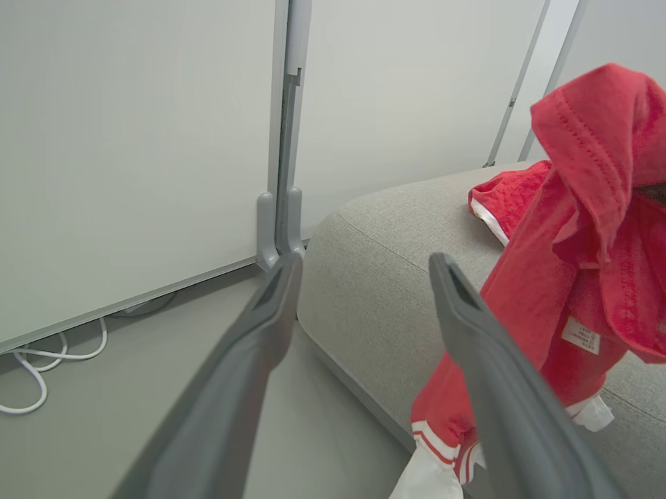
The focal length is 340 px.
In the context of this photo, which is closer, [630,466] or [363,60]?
[630,466]

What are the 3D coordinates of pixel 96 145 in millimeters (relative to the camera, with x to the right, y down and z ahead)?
(-348, -154, 533)

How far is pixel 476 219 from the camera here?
48.1 cm

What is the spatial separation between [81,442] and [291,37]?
0.754 metres

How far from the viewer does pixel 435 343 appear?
0.384m

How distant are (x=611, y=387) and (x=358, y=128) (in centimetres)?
75.0

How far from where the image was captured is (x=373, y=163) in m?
0.965

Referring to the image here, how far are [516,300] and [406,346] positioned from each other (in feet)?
0.846

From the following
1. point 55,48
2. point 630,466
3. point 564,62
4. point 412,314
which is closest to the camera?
point 630,466

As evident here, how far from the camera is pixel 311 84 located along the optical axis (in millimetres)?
714

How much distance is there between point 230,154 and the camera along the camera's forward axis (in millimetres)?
678

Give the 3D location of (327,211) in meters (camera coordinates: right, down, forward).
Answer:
(-0.011, -0.106, 0.940)

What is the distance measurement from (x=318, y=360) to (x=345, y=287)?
0.279 meters

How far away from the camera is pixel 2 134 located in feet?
1.501

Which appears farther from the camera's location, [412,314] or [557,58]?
[557,58]

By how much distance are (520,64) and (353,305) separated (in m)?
1.264

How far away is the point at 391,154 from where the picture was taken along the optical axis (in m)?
0.997

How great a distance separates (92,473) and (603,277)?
0.655 meters

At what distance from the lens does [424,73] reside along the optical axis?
898 mm

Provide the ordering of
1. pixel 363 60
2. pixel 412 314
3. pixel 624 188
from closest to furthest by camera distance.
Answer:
pixel 624 188, pixel 412 314, pixel 363 60

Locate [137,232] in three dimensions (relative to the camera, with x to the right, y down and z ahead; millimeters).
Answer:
(-340, -30, 637)

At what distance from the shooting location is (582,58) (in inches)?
41.12

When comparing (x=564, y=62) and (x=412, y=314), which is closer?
(x=412, y=314)
